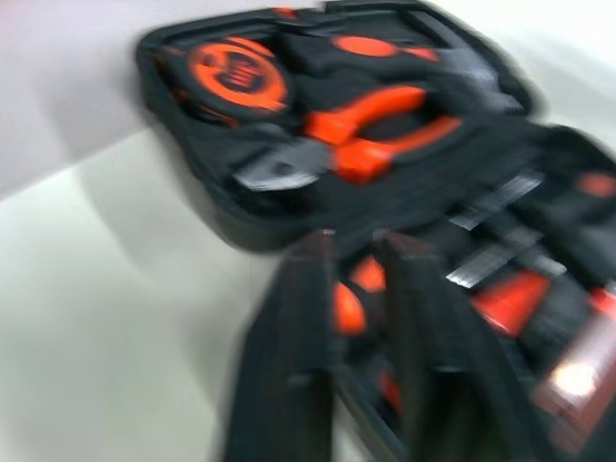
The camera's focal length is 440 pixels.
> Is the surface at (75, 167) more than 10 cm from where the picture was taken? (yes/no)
yes
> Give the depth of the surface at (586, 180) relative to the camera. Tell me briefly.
Looks like 25.5 cm.
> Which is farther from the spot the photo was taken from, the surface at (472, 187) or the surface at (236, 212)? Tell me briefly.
The surface at (472, 187), I'd say.
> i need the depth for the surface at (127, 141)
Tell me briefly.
The camera is 20.0 cm from the surface at (127, 141).
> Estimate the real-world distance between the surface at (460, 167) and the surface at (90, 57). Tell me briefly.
20.0 cm
